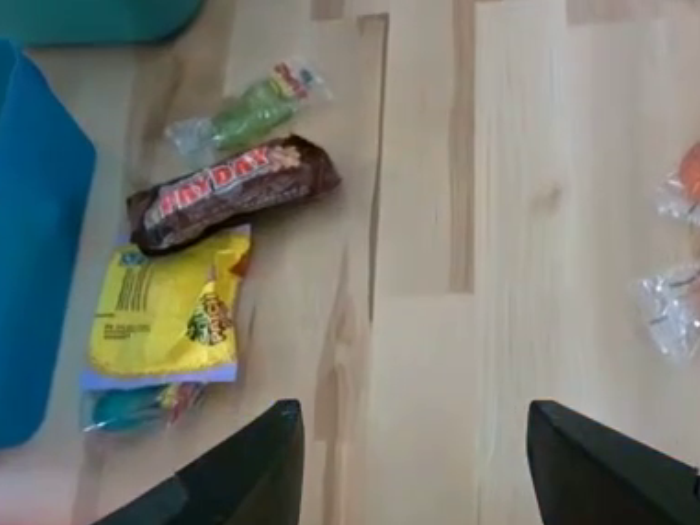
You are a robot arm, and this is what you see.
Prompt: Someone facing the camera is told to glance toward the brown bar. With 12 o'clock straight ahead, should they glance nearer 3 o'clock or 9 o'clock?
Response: 3 o'clock

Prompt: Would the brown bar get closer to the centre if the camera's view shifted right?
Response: no

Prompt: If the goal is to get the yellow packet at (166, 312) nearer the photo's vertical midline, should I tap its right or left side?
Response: left

